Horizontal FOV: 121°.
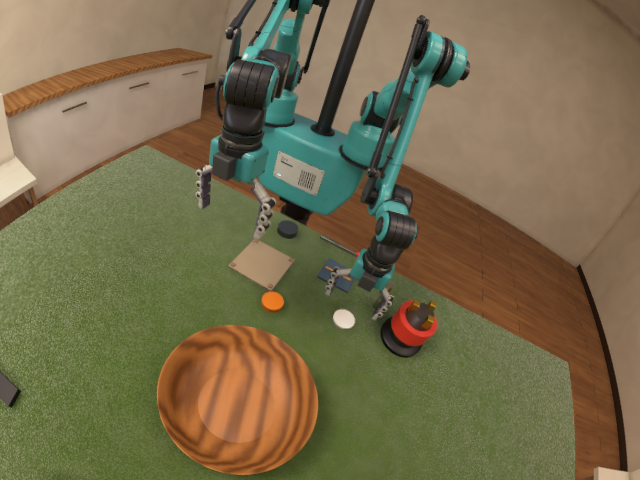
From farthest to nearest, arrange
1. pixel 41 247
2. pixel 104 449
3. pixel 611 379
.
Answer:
pixel 611 379, pixel 41 247, pixel 104 449

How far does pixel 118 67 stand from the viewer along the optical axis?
188.7 cm

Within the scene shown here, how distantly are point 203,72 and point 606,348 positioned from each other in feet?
17.32

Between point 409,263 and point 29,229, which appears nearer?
point 29,229

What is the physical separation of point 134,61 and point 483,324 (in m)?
3.17

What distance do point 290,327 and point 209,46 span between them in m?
4.20

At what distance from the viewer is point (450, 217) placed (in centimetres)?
299.8

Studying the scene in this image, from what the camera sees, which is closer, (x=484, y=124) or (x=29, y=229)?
(x=29, y=229)

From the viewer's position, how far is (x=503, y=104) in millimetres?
2735

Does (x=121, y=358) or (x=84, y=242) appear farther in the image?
(x=84, y=242)

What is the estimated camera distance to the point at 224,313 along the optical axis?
2.299ft

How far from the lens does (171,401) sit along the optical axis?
47.2 centimetres

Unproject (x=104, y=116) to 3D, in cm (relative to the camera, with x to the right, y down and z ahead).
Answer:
(-175.7, -100.7, 190.2)

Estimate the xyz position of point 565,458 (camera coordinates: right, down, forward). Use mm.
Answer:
(782, 696, 559)

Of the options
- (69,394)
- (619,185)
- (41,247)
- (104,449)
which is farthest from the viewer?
(619,185)

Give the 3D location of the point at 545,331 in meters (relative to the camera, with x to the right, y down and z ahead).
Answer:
(2.014, 0.817, 2.111)

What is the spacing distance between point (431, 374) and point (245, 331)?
1.642 ft

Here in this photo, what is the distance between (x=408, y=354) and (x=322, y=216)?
1.72 metres

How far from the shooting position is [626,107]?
1964mm

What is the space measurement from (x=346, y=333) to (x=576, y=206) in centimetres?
389.3

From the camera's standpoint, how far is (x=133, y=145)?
2.39 metres

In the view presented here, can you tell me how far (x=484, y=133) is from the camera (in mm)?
3014

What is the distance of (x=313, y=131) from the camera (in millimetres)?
1002
